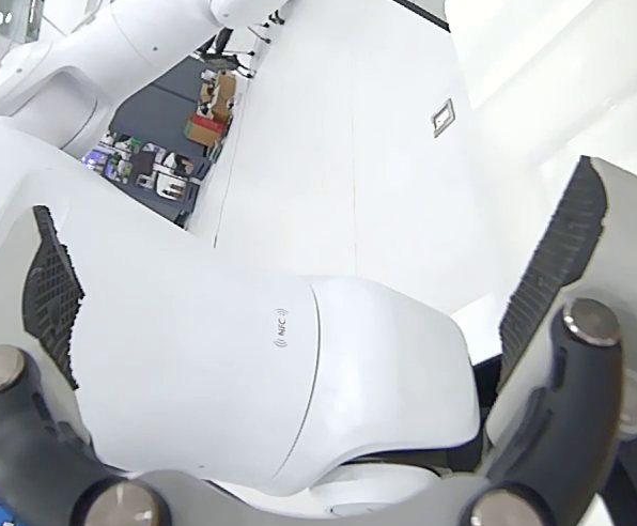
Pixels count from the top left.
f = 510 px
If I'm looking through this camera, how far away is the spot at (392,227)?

2.23 m

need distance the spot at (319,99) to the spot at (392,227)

1.66 m

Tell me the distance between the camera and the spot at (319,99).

3.53 m

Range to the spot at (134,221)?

0.46 m

